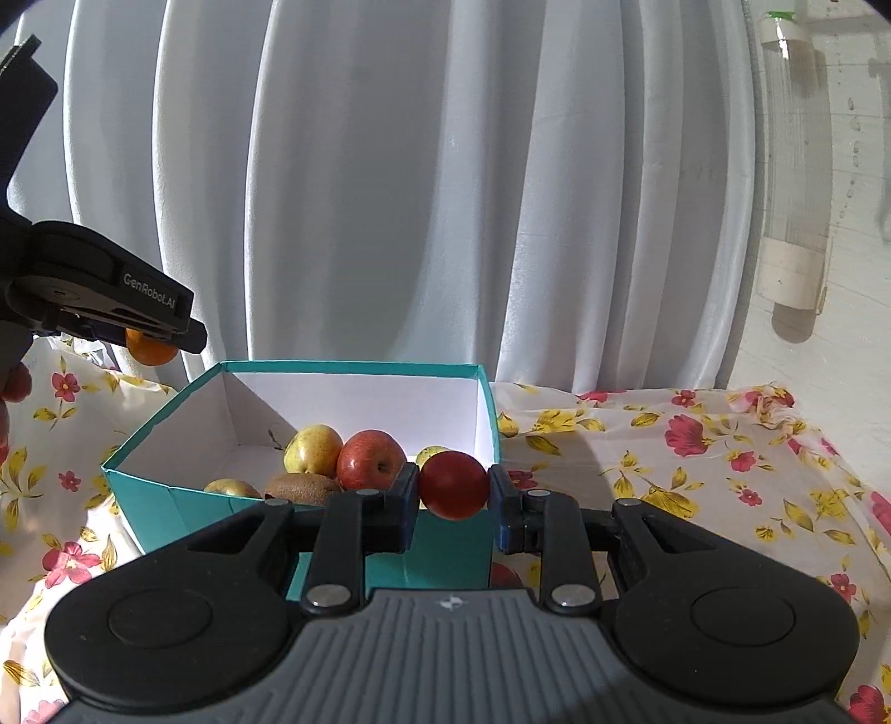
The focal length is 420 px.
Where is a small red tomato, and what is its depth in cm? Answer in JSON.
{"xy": [453, 484], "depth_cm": 13.0}
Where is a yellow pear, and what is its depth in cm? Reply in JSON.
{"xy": [311, 449], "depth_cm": 36.5}
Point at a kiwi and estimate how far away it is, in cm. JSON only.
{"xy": [304, 489], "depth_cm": 32.8}
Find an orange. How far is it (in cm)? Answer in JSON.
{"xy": [150, 351], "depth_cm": 17.6}
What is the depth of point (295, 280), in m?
0.485
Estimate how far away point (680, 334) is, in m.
0.604
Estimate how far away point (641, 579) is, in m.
0.061
